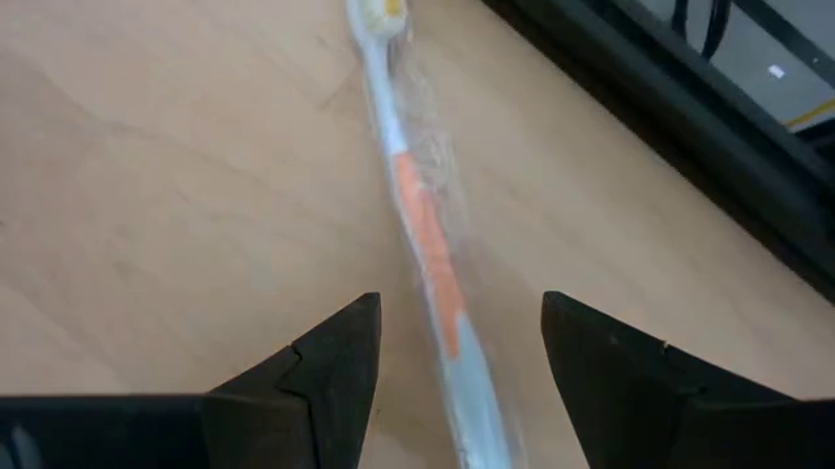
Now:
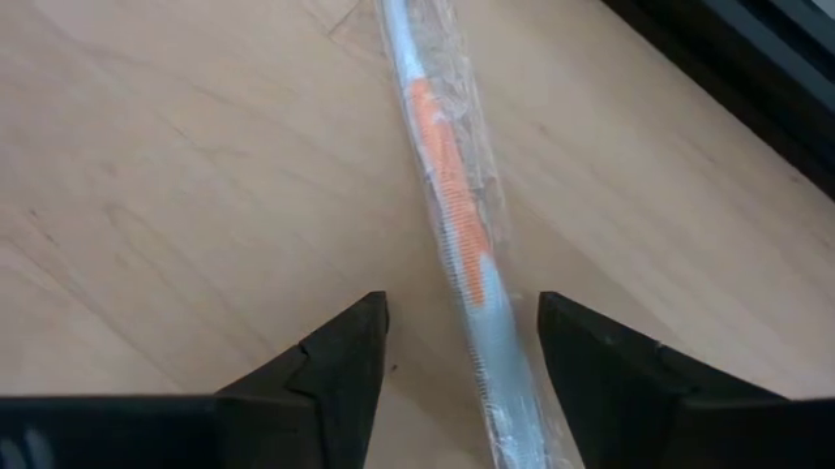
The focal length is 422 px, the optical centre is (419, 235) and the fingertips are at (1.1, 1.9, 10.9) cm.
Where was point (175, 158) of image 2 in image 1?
[182, 223]
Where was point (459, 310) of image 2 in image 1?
[436, 359]
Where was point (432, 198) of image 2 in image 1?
[413, 258]
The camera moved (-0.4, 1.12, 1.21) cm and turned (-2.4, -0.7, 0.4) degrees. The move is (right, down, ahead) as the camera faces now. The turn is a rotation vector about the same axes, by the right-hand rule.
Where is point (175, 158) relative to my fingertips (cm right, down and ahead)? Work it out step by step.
Same point in image 1: (182, 223)
Lens distortion: small
Corrected for the turn = (182, 223) rotated by (2.4, 0.7, -0.4) degrees = (188, 207)
Disparity in y = 207 - 158 = 49 px
Pixels from centre = 207 - 235 = -28 px
Depth = (focal length · move down - pixels from centre · move ahead) / disparity = (422 · 1.12 - (-28) · 1.21) / 49 = (472.64 - (-33.88)) / 49 = 506.52 / 49 = 10.3 cm
Right of the camera = (x - centre x) · depth / focal length = (175 - 419) · 10.3 / 422 = -6.0 cm
Down from the camera = (y - centre y) · depth / focal length = (158 - 235) · 10.3 / 422 = -1.9 cm
Offset = (right, down, depth) - fingertips = (-6.0, -1.9, 10.3) - (1.1, 1.9, 10.9) = (-7.1, -3.8, -0.6) cm
Between the fingers? no
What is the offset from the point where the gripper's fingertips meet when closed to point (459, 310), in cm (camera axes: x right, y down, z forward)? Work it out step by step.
Same point in image 1: (436, 359)
Lens distortion: small
Corrected for the turn = (436, 359) rotated by (2.4, 0.7, -0.4) degrees = (442, 340)
Disparity in y = 340 - 310 = 30 px
Pixels from centre = 340 - 235 = 105 px
Depth = (focal length · move down - pixels from centre · move ahead) / disparity = (422 · 1.12 - 105 · 1.21) / 30 = (472.64 - 127.05) / 30 = 345.59 / 30 = 11.5 cm
Right of the camera = (x - centre x) · depth / focal length = (459 - 419) · 11.5 / 422 = 1.1 cm
Down from the camera = (y - centre y) · depth / focal length = (310 - 235) · 11.5 / 422 = 2.0 cm
Offset = (right, down, depth) - fingertips = (1.1, 2.0, 11.5) - (1.1, 1.9, 10.9) = (0.0, 0.1, 0.6) cm
Between the fingers? yes
